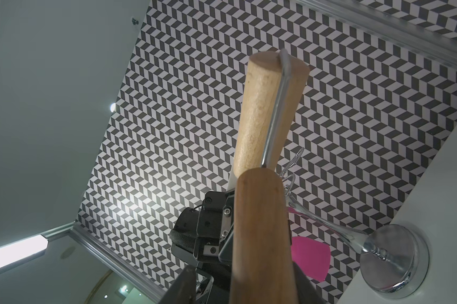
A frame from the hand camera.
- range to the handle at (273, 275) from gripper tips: 3.3 cm
